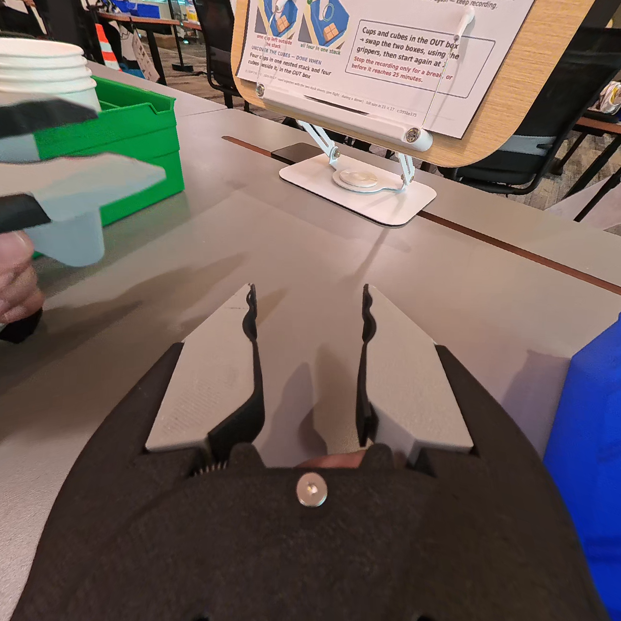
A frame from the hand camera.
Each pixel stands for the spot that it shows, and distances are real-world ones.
Query: Distance between point (503, 306) and point (41, 448) please
Tell me briefly.
Result: Around 38.1 cm, point to point.
Query: Can you tell how far point (564, 236) is from the camera? Tell me briefly.
Result: 37.6 cm.
Query: Find the distance between point (11, 466) and point (250, 462). Answer in a sentence.
Result: I get 18.2 cm.
Query: How far does the camera sit from point (41, 448)? Tell me briefly.
Result: 15.0 cm from the camera.
Query: How far back from the lens is point (503, 306)? Answer in a sentence.
Result: It's about 26.7 cm away.
Query: At what distance from the camera does point (11, 466) appear? Tell me briefly.
Result: Somewhere near 14.3 cm.
